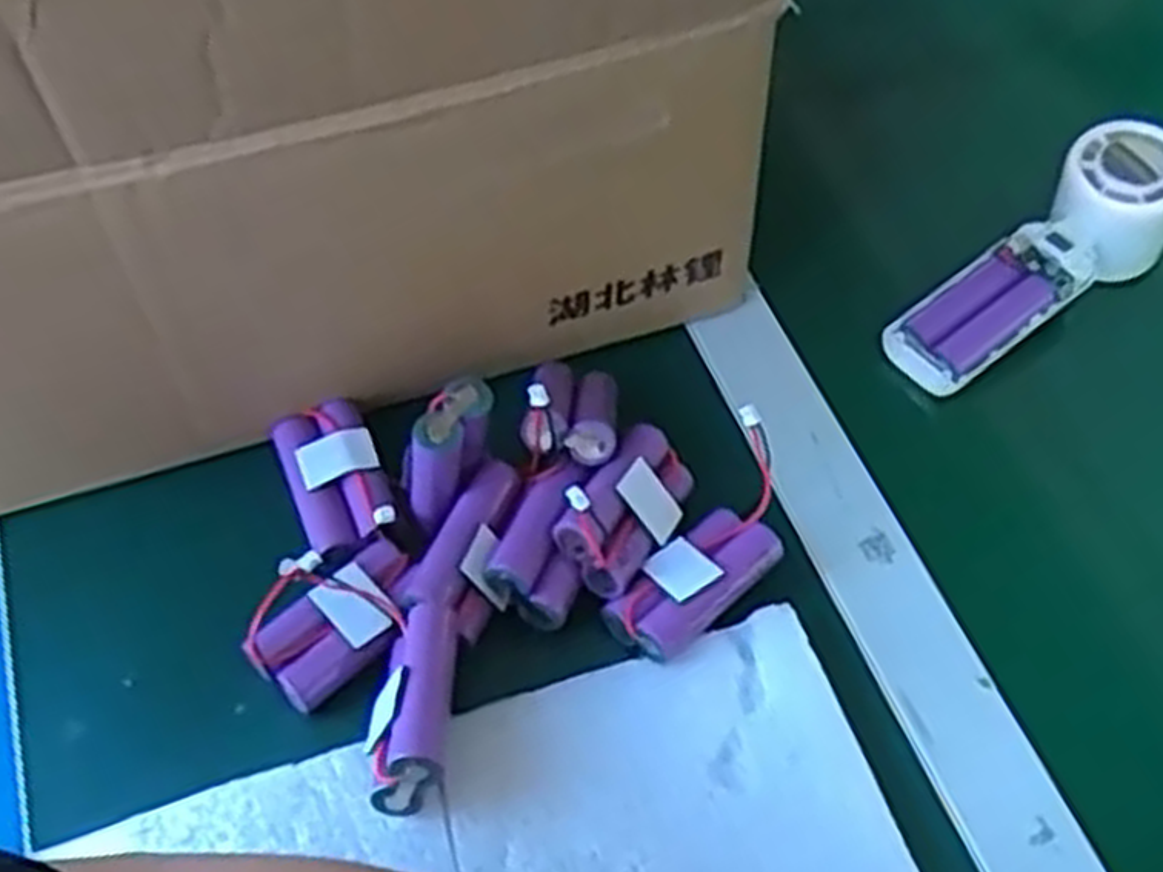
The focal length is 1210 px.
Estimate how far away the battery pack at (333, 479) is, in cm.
48.1
